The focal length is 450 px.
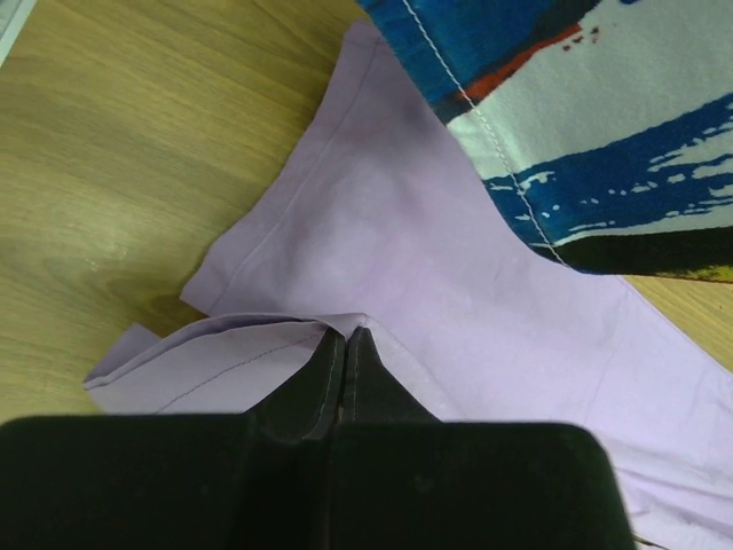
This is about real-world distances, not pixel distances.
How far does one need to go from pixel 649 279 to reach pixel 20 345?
1.547 ft

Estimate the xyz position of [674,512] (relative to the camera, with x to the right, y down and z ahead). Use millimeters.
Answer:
(297, 227, 433)

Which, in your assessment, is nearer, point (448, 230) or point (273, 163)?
point (273, 163)

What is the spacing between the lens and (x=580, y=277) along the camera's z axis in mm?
368

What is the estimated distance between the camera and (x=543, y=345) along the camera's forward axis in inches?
13.81

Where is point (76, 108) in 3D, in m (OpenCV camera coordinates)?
(-0.140, -0.082, 0.212)

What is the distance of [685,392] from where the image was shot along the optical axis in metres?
0.440

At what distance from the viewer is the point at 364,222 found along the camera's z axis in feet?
0.889

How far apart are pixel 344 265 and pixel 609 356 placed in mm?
266

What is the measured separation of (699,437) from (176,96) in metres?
0.554

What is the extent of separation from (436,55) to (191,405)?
191 mm

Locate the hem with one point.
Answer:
(499, 149)

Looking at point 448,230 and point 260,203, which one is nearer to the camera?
point 260,203

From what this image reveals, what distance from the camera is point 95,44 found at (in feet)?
0.705

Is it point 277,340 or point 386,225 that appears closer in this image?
point 277,340

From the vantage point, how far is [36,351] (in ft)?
0.680

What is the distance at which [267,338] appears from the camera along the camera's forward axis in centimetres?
22.2

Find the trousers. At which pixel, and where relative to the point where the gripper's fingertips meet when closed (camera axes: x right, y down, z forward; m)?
(435, 288), offset (0.051, -0.014, 0.156)

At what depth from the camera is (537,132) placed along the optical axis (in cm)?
14.8
